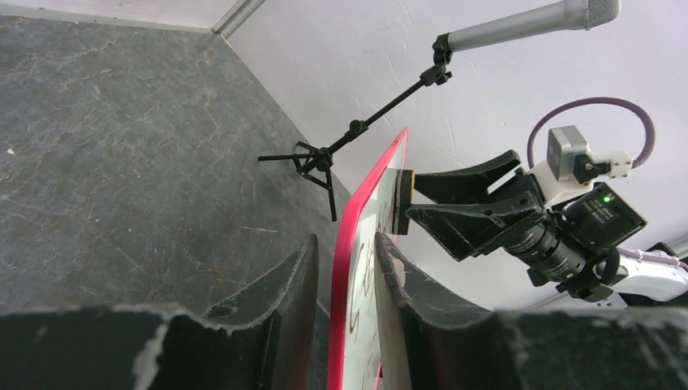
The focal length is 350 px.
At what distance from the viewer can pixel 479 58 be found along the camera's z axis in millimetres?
723

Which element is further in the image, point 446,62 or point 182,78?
point 446,62

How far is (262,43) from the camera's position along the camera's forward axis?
759mm

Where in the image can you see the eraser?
(402, 199)

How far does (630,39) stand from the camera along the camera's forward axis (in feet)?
2.190

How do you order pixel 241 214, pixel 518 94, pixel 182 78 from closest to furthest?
pixel 241 214 < pixel 182 78 < pixel 518 94

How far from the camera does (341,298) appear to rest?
0.134 metres

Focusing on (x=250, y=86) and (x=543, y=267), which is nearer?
(x=543, y=267)

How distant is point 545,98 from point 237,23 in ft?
2.198

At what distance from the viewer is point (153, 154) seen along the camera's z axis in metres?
0.372

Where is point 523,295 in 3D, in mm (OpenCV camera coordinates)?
(462, 263, 926)

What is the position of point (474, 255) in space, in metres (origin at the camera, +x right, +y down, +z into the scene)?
(0.131, 0.062, 0.368)

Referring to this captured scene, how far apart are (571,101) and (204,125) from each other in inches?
27.87

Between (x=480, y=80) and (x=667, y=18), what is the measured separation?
0.335 m

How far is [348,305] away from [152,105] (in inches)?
15.43

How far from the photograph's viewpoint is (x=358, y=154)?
82.5 cm

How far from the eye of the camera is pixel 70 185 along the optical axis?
0.278 metres

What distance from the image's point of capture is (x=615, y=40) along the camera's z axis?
2.206ft
